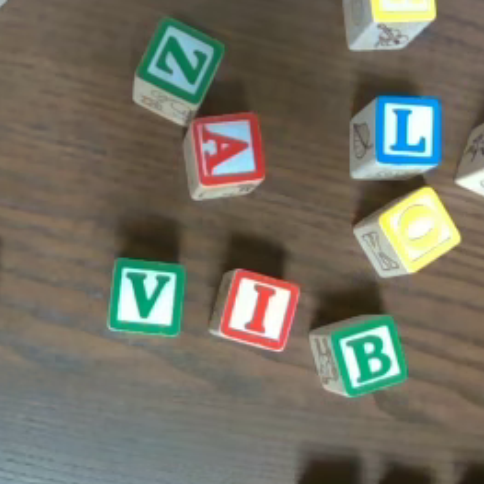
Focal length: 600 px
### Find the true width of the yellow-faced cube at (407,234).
About 3.9 centimeters

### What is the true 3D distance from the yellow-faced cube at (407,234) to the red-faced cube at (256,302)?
About 7.5 centimeters

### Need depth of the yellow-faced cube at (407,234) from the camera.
About 26.4 centimeters

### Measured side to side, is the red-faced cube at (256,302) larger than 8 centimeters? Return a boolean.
False

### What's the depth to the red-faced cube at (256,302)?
About 25.7 centimeters

